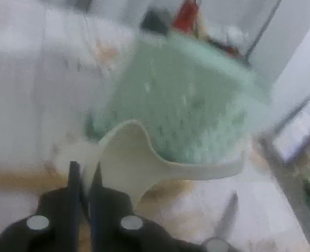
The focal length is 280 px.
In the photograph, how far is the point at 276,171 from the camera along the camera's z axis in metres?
1.588

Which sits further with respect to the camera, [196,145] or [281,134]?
[281,134]

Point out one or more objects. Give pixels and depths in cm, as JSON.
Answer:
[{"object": "cream spoon", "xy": [141, 160], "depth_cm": 15.0}, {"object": "basket", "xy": [177, 104], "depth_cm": 29.3}]

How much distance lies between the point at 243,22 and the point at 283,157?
0.872m

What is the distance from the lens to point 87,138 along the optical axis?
12.44 inches

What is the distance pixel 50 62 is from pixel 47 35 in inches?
3.80

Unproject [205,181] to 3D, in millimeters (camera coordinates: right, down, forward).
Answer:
(72, 76, 371)

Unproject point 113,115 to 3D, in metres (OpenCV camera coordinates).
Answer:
(-0.044, -0.011, 0.295)

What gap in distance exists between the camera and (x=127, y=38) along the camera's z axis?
24.64 inches

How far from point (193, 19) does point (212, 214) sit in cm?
103.1

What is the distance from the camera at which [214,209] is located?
0.339 meters

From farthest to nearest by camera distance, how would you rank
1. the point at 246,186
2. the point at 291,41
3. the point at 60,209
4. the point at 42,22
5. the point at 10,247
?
the point at 291,41 → the point at 42,22 → the point at 246,186 → the point at 60,209 → the point at 10,247

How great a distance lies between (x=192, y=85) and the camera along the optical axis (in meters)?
0.279

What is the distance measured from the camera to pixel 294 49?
1.343 meters

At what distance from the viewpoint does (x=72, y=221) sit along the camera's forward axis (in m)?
0.083

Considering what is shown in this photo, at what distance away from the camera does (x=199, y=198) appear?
0.340 meters

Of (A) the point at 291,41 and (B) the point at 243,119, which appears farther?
(A) the point at 291,41

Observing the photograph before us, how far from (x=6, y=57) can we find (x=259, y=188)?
1.452 feet
